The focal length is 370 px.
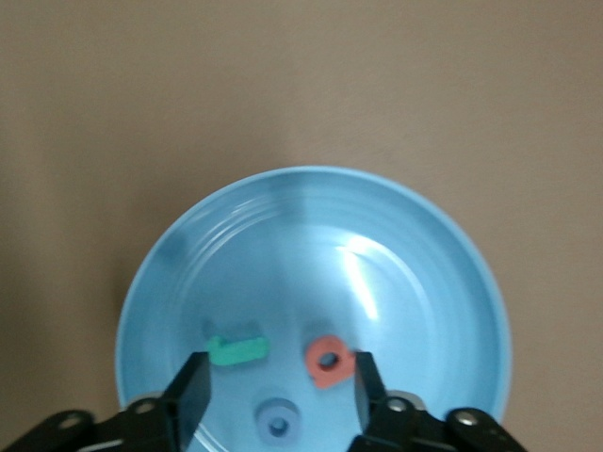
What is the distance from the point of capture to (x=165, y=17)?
199mm

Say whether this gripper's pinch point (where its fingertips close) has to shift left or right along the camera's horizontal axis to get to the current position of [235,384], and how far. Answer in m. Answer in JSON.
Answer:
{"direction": "left", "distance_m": 0.028}

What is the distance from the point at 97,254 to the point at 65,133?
69mm

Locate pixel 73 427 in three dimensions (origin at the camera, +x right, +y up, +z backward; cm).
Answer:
(-6.5, -5.5, -10.1)

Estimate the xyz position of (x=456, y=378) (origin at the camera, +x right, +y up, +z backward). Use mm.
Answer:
(84, -82, -201)

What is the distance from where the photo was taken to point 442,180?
0.21 metres

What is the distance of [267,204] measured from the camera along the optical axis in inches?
7.43

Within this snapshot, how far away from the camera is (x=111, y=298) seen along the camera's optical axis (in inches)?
8.06

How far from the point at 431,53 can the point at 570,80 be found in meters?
0.08

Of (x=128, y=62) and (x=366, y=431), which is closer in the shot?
(x=366, y=431)

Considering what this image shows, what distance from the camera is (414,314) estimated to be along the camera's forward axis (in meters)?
0.20

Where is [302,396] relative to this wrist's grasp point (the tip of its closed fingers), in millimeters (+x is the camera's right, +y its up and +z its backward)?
(9, -32, -40)

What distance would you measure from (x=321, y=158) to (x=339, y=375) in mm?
120

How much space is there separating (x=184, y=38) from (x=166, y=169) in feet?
0.24

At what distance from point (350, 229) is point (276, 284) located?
5.1 cm

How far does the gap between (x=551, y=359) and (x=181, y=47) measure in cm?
27.9

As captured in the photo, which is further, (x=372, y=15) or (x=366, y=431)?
(x=372, y=15)

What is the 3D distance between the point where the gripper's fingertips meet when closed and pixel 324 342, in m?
0.04

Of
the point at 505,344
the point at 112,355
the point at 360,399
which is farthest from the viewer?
the point at 112,355

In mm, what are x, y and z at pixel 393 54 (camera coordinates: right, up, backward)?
(50, 99, -204)

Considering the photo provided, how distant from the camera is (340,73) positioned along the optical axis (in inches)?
8.00

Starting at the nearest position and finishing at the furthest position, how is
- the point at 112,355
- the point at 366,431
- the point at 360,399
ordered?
the point at 366,431 → the point at 360,399 → the point at 112,355

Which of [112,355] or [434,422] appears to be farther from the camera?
[112,355]

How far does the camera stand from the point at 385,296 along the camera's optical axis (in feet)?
0.67

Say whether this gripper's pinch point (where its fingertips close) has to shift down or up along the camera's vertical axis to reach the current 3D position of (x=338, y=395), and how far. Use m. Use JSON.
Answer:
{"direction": "down", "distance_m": 0.031}

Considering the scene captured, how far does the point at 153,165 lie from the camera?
202 millimetres

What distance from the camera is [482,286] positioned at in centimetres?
18.7
